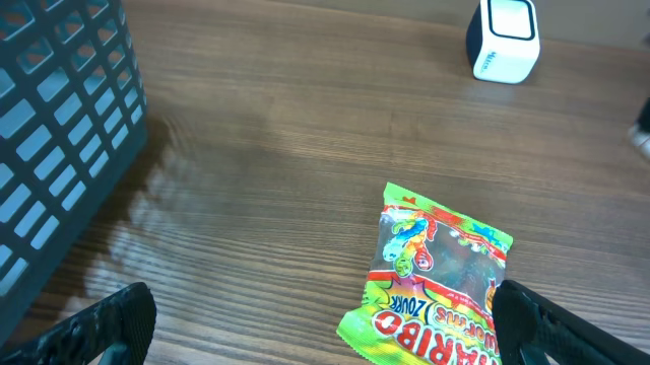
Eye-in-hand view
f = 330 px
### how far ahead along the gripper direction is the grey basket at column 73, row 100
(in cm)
18.0 cm.

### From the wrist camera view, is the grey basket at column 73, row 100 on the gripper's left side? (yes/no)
Yes

